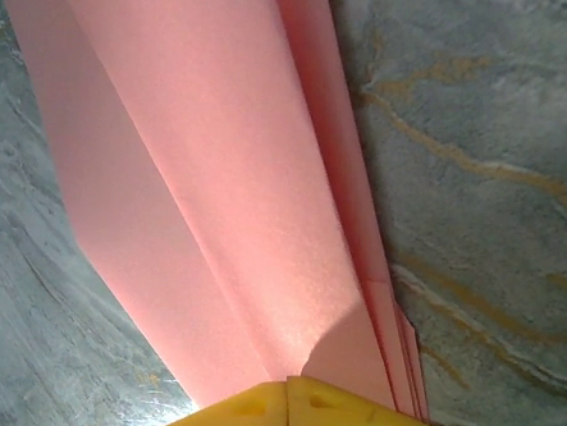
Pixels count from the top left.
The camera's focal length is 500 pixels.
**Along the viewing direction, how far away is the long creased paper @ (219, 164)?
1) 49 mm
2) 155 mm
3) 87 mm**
3

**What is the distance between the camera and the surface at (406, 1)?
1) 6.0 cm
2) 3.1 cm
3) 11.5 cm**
1

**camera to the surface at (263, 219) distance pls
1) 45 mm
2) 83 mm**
2

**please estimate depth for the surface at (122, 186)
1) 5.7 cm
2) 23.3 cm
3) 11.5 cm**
3

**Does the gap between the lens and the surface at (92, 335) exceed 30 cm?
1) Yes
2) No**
2

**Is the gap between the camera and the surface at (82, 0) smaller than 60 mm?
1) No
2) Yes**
1

